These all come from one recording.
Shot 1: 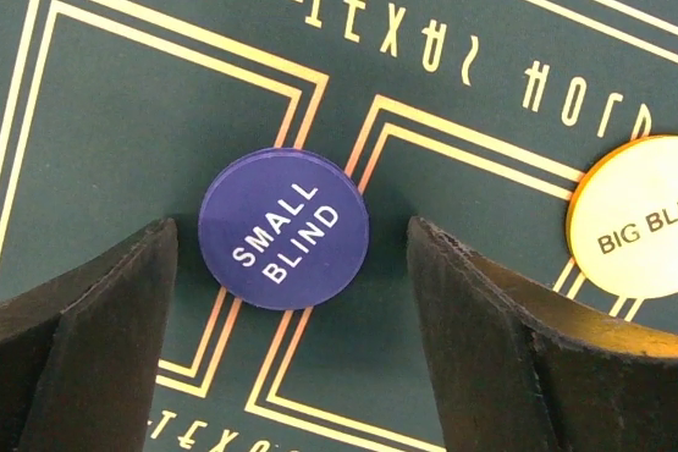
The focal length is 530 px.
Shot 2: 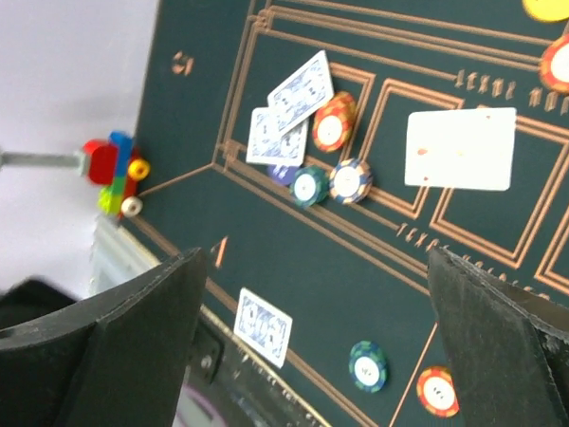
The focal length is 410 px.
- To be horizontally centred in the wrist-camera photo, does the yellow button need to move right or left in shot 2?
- left
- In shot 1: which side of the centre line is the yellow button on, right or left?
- right
